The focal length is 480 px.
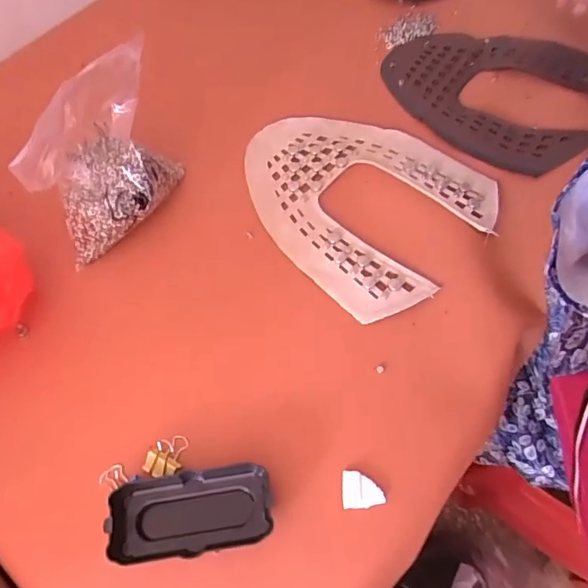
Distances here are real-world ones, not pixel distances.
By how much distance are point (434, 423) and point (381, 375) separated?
0.054 meters

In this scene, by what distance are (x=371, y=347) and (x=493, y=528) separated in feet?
2.750

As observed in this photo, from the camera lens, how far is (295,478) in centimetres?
34.6

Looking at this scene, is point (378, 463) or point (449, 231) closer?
point (378, 463)

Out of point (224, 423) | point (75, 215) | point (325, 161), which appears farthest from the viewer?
point (325, 161)

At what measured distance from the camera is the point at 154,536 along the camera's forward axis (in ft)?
1.096

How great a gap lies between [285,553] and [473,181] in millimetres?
366

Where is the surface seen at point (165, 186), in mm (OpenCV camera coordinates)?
(-127, -106, 469)

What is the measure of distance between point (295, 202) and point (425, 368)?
206 mm

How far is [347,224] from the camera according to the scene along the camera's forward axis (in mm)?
459

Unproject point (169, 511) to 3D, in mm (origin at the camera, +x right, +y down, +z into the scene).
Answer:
(-90, 156, 342)

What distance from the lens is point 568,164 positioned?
453 mm

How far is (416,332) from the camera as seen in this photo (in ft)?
1.318

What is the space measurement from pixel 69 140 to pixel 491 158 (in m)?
0.391

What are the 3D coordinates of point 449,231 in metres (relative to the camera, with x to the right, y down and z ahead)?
(0.143, -0.058, 0.439)

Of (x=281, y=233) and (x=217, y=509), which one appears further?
(x=281, y=233)

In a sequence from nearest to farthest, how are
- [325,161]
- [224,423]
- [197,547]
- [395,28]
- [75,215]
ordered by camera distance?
[197,547] → [224,423] → [75,215] → [325,161] → [395,28]

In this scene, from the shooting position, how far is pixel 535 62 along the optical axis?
0.515 meters

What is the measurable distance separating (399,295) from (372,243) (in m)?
0.061

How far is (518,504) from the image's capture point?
0.895 meters

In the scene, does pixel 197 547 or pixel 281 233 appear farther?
pixel 281 233

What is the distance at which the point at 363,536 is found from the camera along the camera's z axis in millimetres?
324

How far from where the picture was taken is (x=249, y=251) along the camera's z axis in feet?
1.504
